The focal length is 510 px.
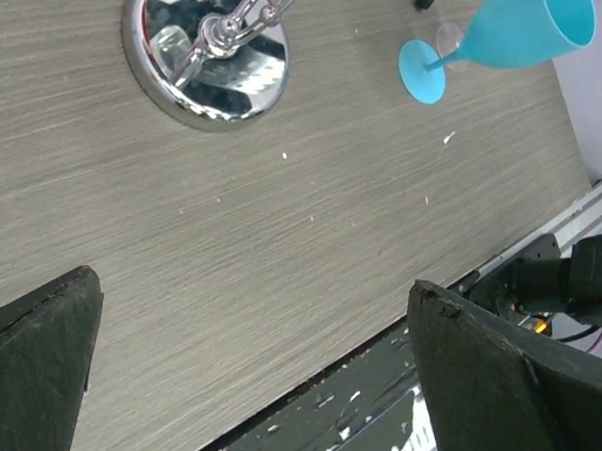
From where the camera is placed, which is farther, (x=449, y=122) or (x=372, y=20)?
(x=449, y=122)

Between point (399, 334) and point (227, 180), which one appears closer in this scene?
point (227, 180)

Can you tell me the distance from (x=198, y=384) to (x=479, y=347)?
1.046ft

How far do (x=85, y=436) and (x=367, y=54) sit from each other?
43.9cm

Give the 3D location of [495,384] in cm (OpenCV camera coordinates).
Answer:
(3.6, 3.0, 9.7)

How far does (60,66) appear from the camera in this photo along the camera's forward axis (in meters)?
0.35

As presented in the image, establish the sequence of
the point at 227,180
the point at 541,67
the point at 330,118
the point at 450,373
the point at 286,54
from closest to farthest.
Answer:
the point at 450,373, the point at 227,180, the point at 286,54, the point at 330,118, the point at 541,67

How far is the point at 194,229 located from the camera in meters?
0.40

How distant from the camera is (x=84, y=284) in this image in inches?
5.13

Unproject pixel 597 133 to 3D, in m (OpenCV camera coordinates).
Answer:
(0.447, -0.139, 0.790)

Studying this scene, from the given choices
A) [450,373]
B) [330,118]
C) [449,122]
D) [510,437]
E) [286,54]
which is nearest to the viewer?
[510,437]

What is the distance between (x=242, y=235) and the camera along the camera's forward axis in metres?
0.42

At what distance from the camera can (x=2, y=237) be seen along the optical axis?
31.8 centimetres

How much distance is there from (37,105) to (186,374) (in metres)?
0.22

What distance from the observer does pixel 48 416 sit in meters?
0.11

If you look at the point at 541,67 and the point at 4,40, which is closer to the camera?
the point at 4,40

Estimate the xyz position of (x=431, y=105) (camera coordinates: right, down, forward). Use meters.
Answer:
(0.148, -0.137, 0.587)

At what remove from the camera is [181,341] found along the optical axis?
38.1cm

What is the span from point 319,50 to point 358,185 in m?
0.14

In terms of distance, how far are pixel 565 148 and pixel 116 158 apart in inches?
25.34

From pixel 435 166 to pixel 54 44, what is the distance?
40.3 cm

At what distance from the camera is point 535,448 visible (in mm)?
83

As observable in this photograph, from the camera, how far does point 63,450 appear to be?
0.385 feet
